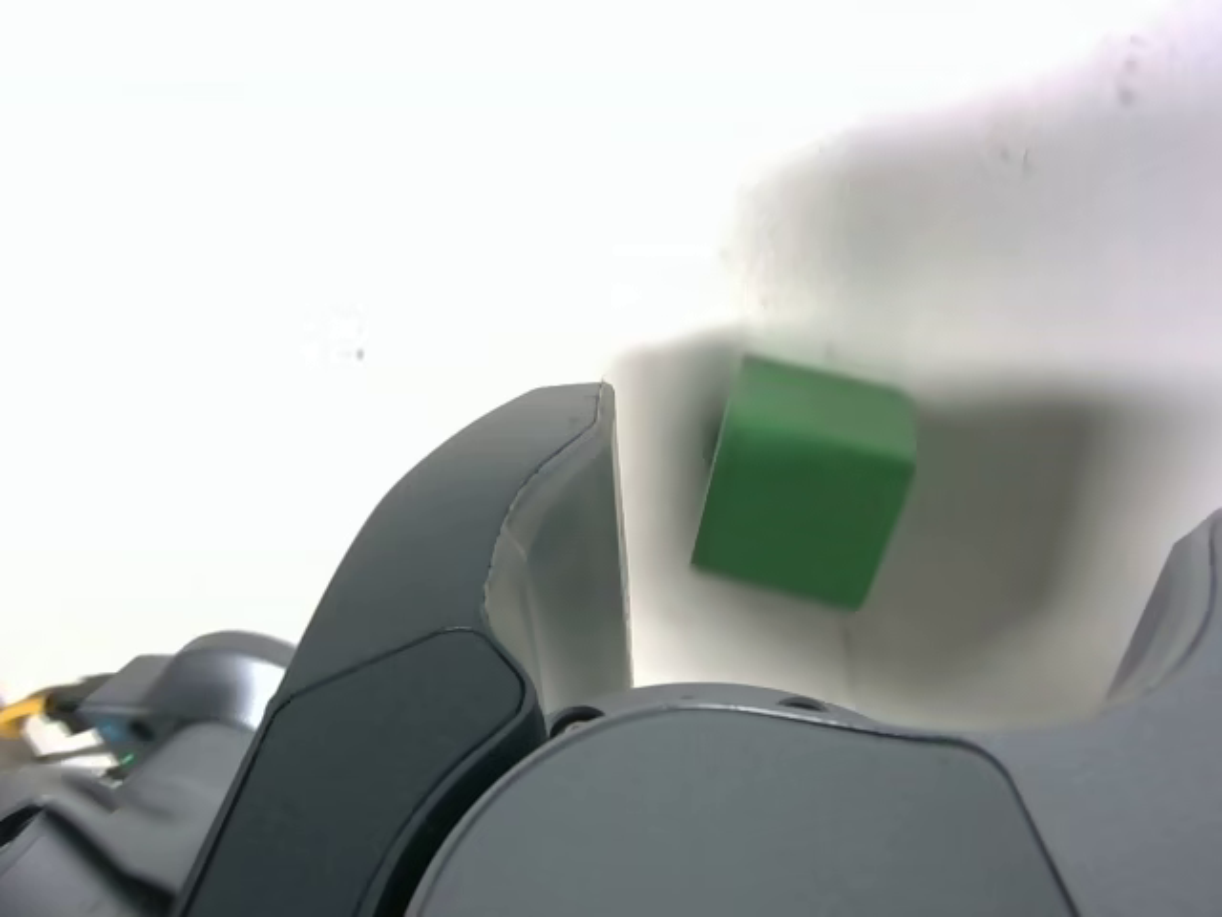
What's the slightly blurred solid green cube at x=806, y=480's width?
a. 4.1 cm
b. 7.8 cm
a

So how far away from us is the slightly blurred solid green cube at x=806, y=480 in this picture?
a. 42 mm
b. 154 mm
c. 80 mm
b

